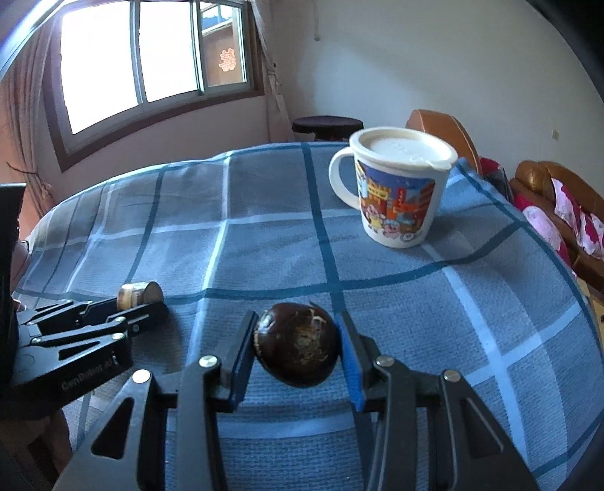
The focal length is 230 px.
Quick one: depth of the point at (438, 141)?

Depth: 0.169m.

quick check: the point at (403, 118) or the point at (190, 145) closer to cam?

The nearer one is the point at (190, 145).

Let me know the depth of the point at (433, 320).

Maybe 0.145m.

